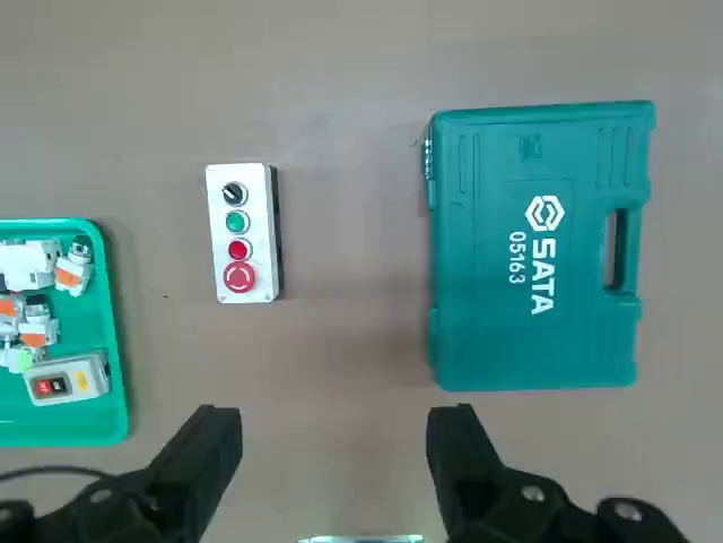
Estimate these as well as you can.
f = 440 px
Q1. How far should the jaws open to grab the larger red emergency stop button at pixel x=240, y=277 in millimetres?
A1. about 38 mm

Q2. Depth to the larger red emergency stop button at pixel x=240, y=277, please. Report lengths in millimetres.
A2. about 527 mm

Q3. The green button at pixel x=234, y=220 to the larger red emergency stop button at pixel x=240, y=277, how far in millimetres?
A3. about 69 mm

